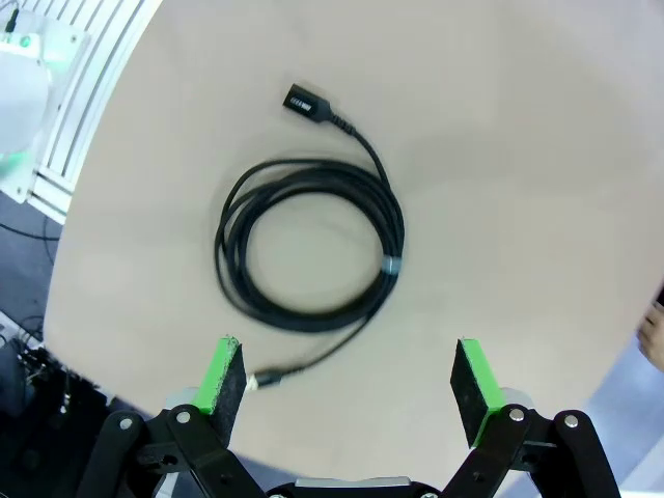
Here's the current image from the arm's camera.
The distance between the lens and the surface at (137,59) is 0.238 meters.
The distance between the lens and the surface at (362,116) is 0.265 meters.
The distance between the lens and the surface at (377,44) is 0.249 meters.
